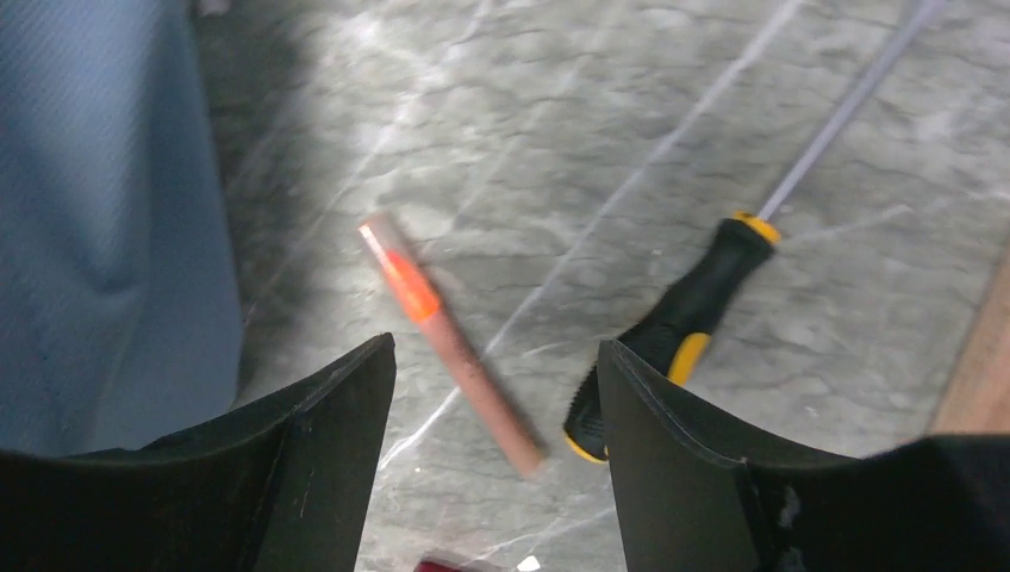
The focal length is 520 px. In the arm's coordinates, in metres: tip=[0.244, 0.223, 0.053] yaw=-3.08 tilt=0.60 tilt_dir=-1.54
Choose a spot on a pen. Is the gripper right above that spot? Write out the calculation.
Pen: at (447, 340)
Where the gripper would land: (497, 302)
Gap right in the image: about -0.018 m
Gap up in the image: about -0.012 m
Image right, in the arm's axes = (cos(yaw), sin(yaw)) = (cos(-3.08), sin(-3.08)) = (-0.998, -0.062)
Image up, in the arm's axes = (-sin(yaw), cos(yaw)) = (0.062, -0.998)
Move = gap right * image right + gap up * image up = -0.018 * (-0.998, -0.062) + (-0.012) * (0.062, -0.998) = (0.017, 0.013) m
Target = tip + move = (0.244, 0.223) + (0.017, 0.013) = (0.261, 0.236) m
Distance to move = sqrt(0.017^2 + 0.013^2) = 0.021 m
Lined up (within 0.02 m)? 0.021 >= 0.02, so no
